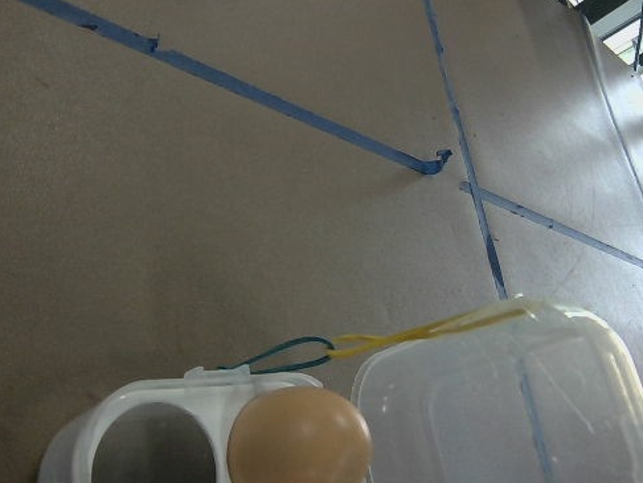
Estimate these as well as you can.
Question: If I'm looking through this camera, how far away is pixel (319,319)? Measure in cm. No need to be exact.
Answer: Its depth is about 30 cm.

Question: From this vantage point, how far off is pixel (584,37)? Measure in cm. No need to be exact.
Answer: About 90 cm from the camera.

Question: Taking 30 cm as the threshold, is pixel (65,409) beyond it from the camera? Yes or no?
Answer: no

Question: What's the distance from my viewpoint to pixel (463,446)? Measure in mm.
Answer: Its depth is about 223 mm.

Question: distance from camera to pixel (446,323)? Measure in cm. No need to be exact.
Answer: 19 cm, roughly.

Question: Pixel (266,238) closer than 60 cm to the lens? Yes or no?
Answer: yes

